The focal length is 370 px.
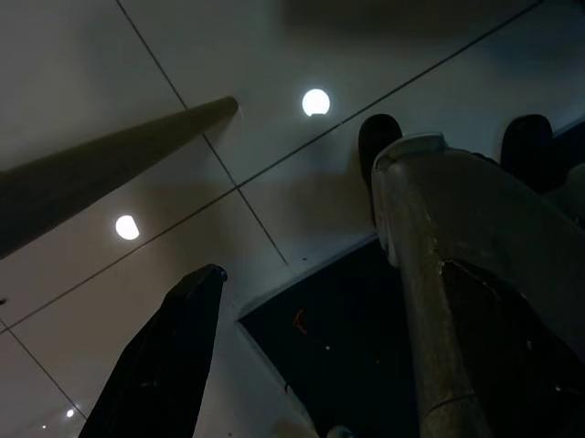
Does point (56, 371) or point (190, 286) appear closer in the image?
point (190, 286)

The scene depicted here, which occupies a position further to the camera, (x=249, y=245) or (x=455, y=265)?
(x=249, y=245)

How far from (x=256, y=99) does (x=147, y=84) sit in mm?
179

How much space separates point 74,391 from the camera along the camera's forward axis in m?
0.758

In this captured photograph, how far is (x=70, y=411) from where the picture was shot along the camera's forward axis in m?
0.768

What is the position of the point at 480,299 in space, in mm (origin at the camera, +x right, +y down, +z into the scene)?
(44, 20, 90)

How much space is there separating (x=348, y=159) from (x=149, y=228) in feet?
1.221

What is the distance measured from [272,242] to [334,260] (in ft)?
0.372

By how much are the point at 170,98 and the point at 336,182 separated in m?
0.309

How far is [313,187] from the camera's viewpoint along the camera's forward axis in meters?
0.640

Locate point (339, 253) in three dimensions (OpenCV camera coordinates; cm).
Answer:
(7.7, 6.3, 66.2)

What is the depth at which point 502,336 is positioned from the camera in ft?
0.262

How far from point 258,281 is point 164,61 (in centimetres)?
40.2

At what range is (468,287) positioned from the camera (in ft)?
0.314

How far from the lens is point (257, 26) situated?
1.909 feet

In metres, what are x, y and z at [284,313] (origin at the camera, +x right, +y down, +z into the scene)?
(-0.021, 0.177, 0.688)

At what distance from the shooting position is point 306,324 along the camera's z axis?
0.689m

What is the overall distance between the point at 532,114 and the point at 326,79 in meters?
0.329

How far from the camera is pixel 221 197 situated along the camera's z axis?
65.1 cm

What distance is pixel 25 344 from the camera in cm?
73.6
